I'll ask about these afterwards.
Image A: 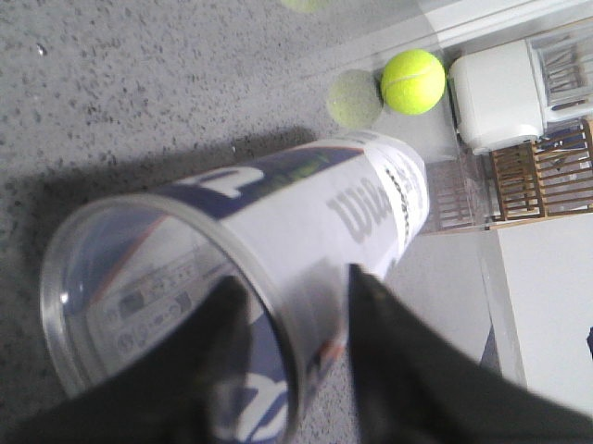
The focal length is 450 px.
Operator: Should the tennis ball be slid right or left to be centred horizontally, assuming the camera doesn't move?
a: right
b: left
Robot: b
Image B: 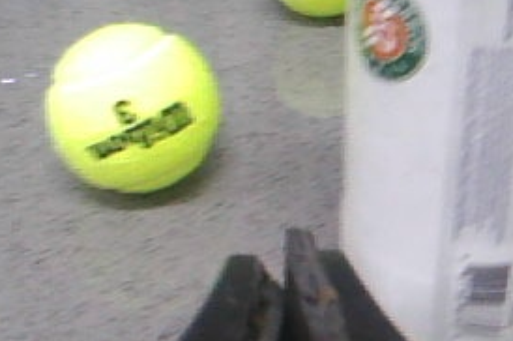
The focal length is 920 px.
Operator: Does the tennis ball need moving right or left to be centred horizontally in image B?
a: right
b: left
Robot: a
